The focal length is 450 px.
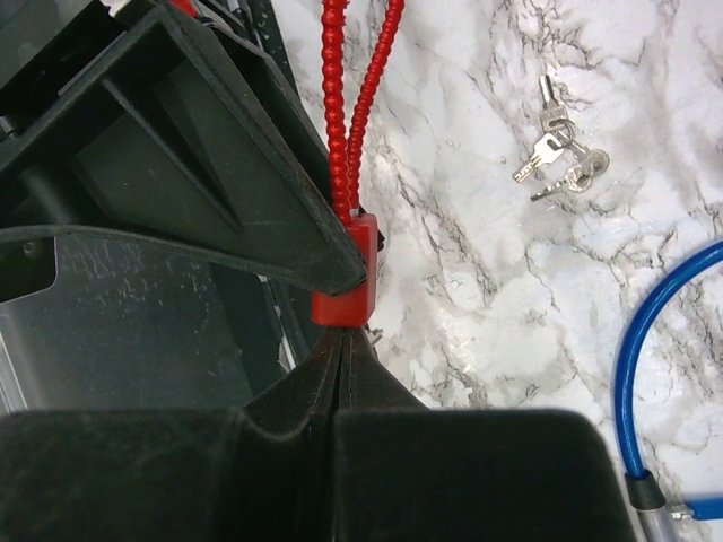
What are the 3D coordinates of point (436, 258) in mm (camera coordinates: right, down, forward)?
(61, -13, 373)

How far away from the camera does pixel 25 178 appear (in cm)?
12.0

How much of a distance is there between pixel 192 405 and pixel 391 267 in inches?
11.40

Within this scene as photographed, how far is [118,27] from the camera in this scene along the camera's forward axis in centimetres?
11.6

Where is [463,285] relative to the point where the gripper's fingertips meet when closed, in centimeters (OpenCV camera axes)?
(8.8, -1.0, 21.9)

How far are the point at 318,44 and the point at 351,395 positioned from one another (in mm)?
371

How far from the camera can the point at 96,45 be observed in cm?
11.6

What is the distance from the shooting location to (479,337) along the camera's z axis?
37.1cm

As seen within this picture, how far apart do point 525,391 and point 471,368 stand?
0.047 metres

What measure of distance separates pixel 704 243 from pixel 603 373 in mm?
116

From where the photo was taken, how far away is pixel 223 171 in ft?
0.392

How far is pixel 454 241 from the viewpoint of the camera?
365mm

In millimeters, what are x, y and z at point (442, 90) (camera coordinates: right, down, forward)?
(62, -144, 350)

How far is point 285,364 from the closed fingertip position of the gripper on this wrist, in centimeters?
31.1

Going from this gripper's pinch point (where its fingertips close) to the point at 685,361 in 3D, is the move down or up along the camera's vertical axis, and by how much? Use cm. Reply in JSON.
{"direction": "down", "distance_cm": 4.5}

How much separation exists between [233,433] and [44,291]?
2.158ft

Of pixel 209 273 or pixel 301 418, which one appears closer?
pixel 301 418

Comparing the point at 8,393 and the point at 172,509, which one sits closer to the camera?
the point at 172,509

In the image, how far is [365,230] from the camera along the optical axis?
129 mm

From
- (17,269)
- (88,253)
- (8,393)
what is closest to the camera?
(17,269)

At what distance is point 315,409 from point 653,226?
1.063ft

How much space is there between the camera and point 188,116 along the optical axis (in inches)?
4.59

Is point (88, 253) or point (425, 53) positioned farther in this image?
point (88, 253)

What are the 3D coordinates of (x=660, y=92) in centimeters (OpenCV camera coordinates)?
(20.2, -12.4, 29.9)

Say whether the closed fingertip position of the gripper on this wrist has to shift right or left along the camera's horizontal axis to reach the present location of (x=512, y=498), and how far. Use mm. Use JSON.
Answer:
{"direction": "right", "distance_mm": 16}

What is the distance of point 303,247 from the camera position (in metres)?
0.123

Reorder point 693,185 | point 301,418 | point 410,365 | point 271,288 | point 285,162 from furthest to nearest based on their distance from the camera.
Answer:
point 271,288 → point 410,365 → point 693,185 → point 285,162 → point 301,418
